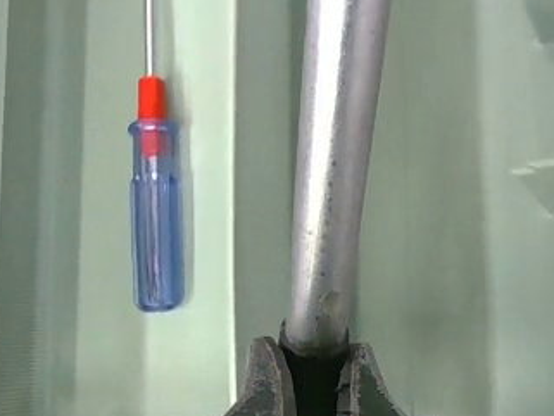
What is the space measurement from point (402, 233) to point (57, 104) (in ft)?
0.715

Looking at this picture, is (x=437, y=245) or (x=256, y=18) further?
(x=437, y=245)

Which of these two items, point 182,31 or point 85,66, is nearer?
point 182,31

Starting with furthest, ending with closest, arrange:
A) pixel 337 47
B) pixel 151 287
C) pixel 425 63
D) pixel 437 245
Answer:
1. pixel 425 63
2. pixel 437 245
3. pixel 151 287
4. pixel 337 47

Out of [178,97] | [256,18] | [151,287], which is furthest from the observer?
[178,97]

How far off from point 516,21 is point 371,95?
338 mm

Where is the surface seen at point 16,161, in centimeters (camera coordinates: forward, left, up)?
(37.6, 13.8, 2.4)

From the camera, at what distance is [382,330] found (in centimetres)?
41.1

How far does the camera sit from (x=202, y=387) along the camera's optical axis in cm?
32.6

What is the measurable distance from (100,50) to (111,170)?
7.2 cm

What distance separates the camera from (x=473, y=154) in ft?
1.318

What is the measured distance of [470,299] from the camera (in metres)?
0.387

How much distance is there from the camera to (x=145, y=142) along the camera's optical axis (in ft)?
1.150

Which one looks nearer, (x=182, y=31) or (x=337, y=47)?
(x=337, y=47)

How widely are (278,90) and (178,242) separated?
9.0cm

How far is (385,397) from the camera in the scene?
105 millimetres

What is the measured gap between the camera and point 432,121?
0.419 metres

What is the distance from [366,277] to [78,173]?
18.2 cm

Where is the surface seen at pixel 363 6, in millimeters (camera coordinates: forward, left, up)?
(98, -12, 28)

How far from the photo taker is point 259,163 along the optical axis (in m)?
0.303

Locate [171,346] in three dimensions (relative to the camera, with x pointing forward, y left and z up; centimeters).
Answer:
(34.1, 5.3, -7.0)

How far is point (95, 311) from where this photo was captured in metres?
0.373
